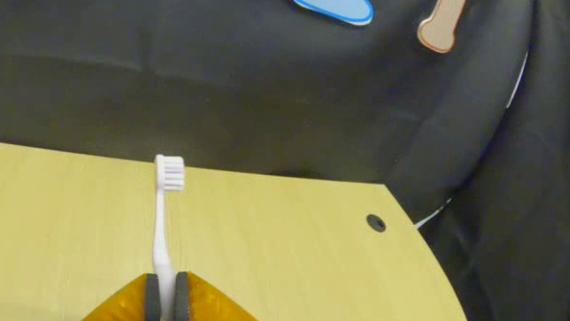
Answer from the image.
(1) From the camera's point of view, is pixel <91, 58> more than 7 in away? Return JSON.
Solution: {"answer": true}
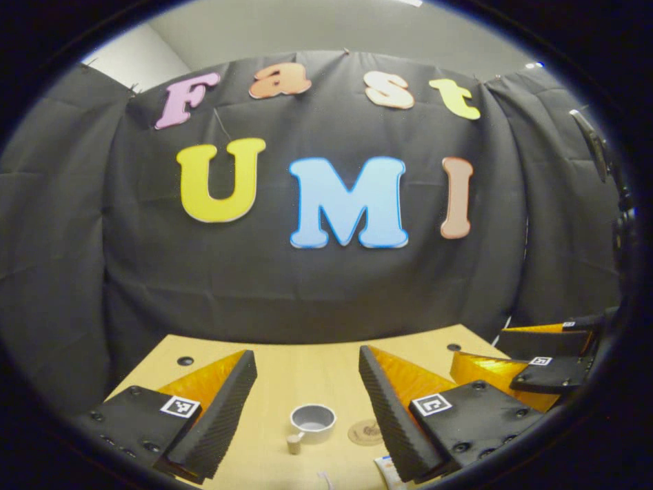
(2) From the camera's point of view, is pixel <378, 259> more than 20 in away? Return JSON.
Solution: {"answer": true}
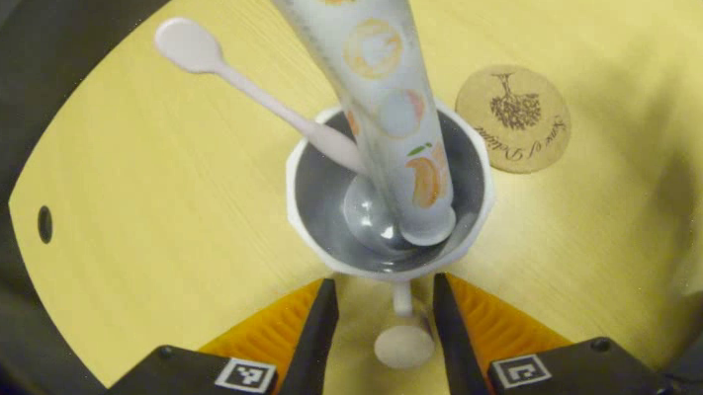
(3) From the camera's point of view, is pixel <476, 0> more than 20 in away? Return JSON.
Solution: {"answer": false}
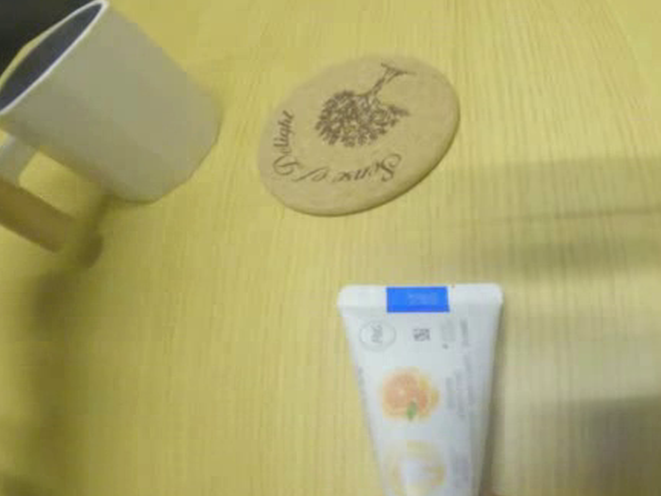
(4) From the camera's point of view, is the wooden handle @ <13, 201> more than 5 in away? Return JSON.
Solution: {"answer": true}
